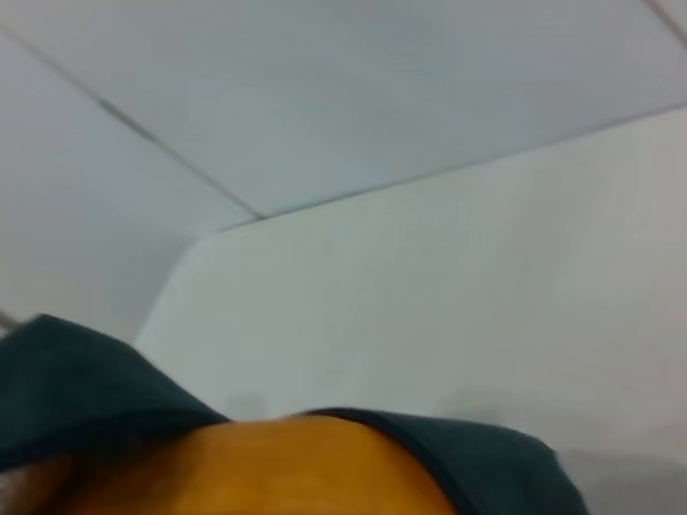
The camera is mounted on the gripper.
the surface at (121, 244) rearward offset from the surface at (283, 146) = 25.8 centimeters
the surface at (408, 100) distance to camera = 49.8 centimeters
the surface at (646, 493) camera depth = 34.6 centimeters
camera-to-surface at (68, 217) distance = 81.1 centimeters
